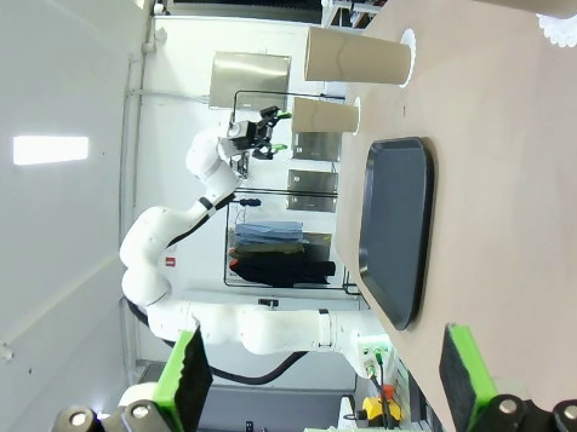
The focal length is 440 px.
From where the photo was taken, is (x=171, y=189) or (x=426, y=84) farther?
(x=171, y=189)

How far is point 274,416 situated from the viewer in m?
4.91

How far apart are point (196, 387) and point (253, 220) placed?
4.26m

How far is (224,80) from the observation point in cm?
423.7

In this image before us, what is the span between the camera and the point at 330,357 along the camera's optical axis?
4545mm

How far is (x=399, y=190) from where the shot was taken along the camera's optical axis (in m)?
0.64

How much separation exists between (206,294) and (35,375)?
218.2cm

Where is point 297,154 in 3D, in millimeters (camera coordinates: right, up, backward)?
(87, 614, -4348)

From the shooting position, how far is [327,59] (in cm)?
62.5

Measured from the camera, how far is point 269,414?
4900 mm

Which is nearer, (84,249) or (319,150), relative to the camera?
(84,249)

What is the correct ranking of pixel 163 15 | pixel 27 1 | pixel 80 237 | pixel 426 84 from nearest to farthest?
1. pixel 426 84
2. pixel 27 1
3. pixel 80 237
4. pixel 163 15

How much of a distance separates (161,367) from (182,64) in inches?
130.22

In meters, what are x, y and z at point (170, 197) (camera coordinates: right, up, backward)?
(-1.199, 0.183, -4.356)

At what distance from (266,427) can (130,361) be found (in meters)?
1.82

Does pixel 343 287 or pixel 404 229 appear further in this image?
pixel 343 287

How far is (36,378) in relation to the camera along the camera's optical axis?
248.2 cm

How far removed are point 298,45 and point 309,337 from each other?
3756 millimetres

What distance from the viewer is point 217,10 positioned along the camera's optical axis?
417.0 centimetres

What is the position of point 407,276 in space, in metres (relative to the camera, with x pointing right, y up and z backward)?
(0.161, -0.082, -0.577)

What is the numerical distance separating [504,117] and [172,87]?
14.083ft

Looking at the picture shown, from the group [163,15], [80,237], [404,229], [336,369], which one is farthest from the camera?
[336,369]

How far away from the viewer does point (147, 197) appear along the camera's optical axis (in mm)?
4350
